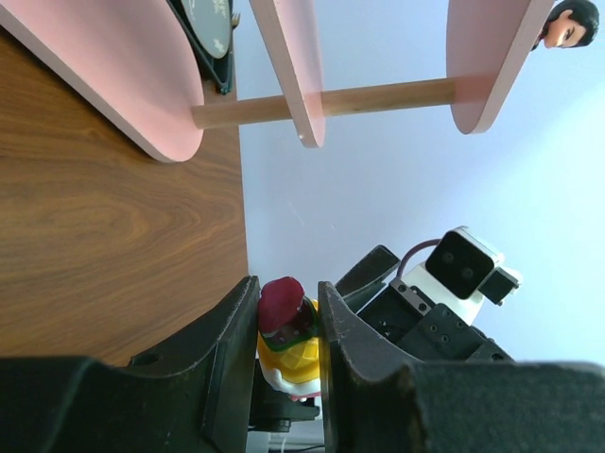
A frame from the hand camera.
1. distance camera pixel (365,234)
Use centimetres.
75.0
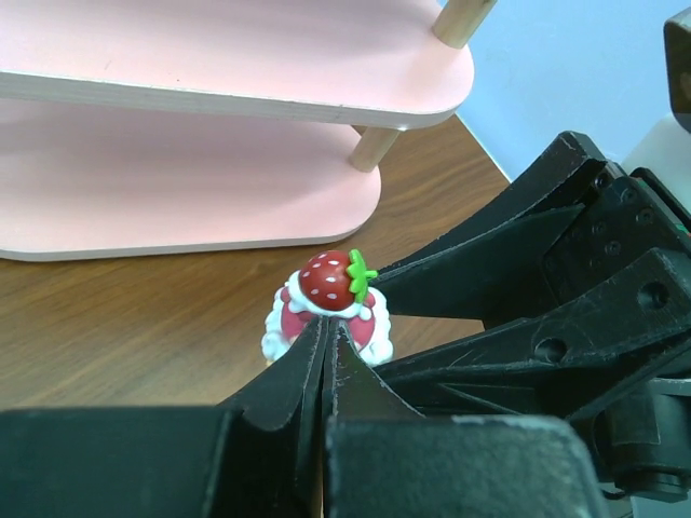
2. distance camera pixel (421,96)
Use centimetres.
28.2
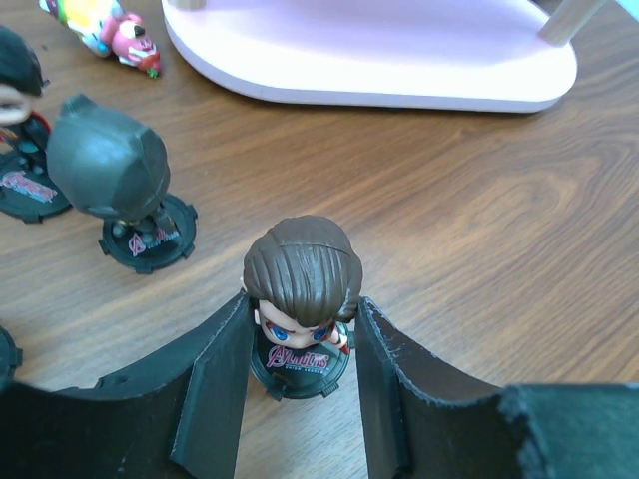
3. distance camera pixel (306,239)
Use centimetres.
12.7
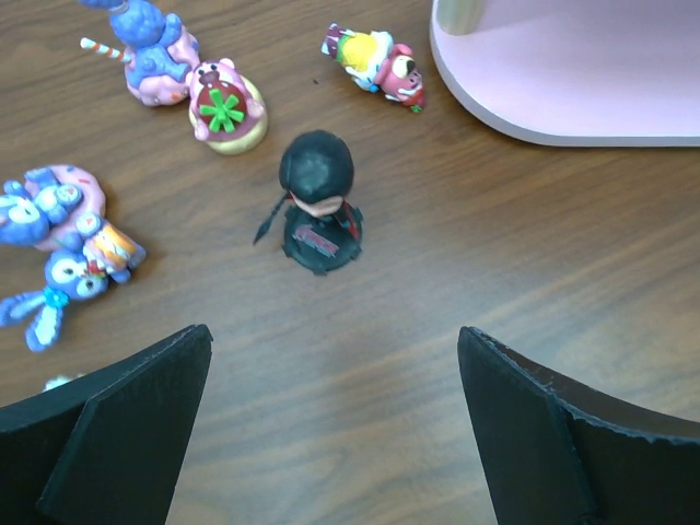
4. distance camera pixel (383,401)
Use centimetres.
27.7
